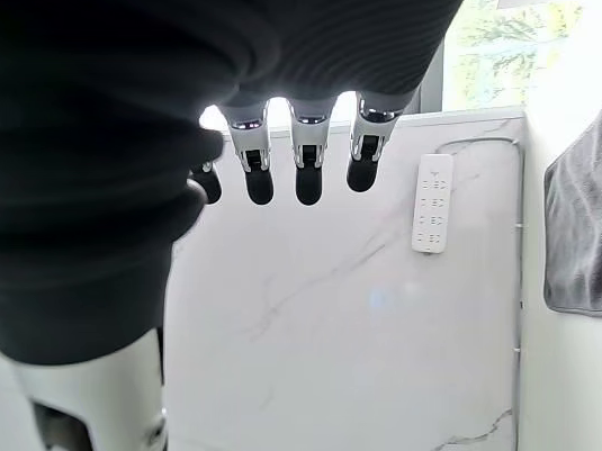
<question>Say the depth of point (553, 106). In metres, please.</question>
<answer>0.723 metres</answer>
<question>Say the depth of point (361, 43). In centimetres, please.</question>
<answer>7.5 centimetres</answer>
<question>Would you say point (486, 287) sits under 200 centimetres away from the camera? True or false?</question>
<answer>true</answer>
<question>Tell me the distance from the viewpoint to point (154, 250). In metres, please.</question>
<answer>0.062 metres</answer>
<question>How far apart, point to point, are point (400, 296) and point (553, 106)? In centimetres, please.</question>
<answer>49.3 centimetres</answer>
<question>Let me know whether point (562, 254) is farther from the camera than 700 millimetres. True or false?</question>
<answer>false</answer>
